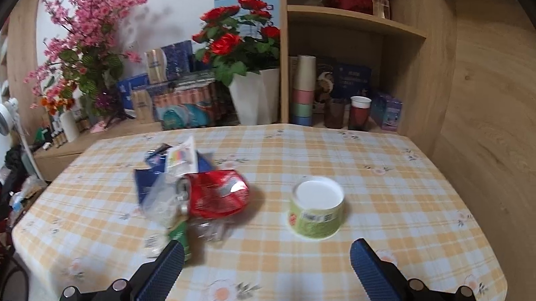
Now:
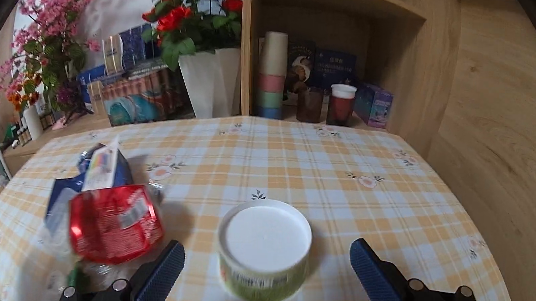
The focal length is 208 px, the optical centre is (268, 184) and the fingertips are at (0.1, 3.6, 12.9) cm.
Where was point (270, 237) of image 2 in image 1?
[321, 195]
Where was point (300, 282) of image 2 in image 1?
[337, 225]
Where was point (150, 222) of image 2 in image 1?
[243, 191]
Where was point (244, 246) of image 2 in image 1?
[307, 199]
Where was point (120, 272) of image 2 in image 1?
[219, 225]
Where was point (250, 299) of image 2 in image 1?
[309, 233]
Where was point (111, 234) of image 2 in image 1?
[216, 199]
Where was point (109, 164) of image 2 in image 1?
[188, 158]
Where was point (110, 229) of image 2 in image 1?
[214, 196]
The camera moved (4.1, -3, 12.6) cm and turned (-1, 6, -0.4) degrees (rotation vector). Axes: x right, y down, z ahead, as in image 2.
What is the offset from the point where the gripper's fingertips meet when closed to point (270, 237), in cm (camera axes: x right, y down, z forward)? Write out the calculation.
Match in image 1: (321, 195)
Lens distortion: small
Corrected for the turn = (321, 195) rotated by (1, -6, 0.4) degrees = (298, 191)
Shift in y = 191 - 237 = -46 px
Pixels from centre = 191 - 184 = 7 px
Depth = (focal length * move down - pixels from centre * move ahead) / shift = (208 * (-3) - 7 * 12.6) / (-46) = (-624 - 88.2) / (-46) = -712.2 / (-46) = 15.5 cm
Right of the camera ≈ 0.2 cm
Down from the camera ≈ 4.1 cm
From the fingertips = (right, down, depth) - fingertips = (0.2, 4.1, 15.5) - (0.1, 3.6, 12.9) = (0.1, 0.5, 2.6) cm
Between the fingers? no
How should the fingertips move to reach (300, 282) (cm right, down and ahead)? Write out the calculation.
Match in image 1: (337, 225)
Lens distortion: too large to triangulate
Depth ≈ 16.0 cm
Right of the camera ≈ 2.7 cm
Down from the camera ≈ 8.3 cm
From the fingertips = (right, down, depth) - fingertips = (2.7, 8.3, 16.0) - (0.1, 3.6, 12.9) = (2.6, 4.7, 3.1) cm
Between the fingers? no
